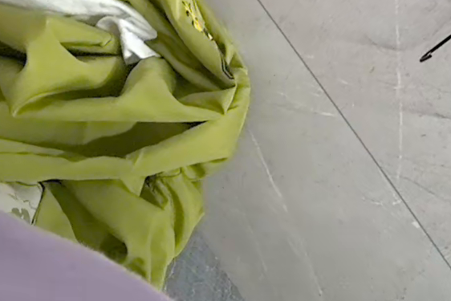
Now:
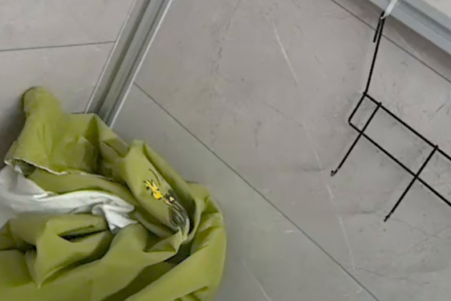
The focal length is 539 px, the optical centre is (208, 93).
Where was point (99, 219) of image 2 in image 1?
[110, 38]
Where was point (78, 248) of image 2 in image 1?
[85, 71]
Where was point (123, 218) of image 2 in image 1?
[144, 46]
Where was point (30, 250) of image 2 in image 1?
[5, 55]
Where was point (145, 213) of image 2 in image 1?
[178, 48]
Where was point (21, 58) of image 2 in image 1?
out of view
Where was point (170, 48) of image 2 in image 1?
out of view
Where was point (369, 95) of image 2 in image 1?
out of view
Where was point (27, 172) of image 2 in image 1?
out of view
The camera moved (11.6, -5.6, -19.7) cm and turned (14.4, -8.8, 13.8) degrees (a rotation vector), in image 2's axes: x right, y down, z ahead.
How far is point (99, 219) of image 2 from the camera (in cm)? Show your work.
Same point in image 1: (110, 38)
Lens distortion: small, but non-square pixels can throw off triangulation
Estimated depth: about 59.3 cm
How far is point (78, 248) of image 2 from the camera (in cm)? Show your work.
Same point in image 1: (85, 71)
Lens distortion: small, but non-square pixels can throw off triangulation
Estimated depth: about 54.4 cm
